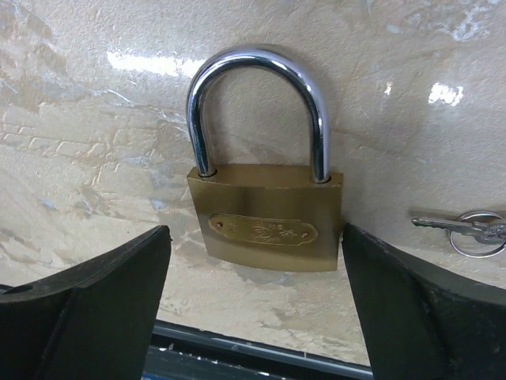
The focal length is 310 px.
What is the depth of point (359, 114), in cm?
11.6
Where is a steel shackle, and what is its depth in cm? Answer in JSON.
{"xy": [257, 55], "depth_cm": 10.6}
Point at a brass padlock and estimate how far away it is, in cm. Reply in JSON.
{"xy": [269, 217], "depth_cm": 13.4}
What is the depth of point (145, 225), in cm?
18.0
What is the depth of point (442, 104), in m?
0.108
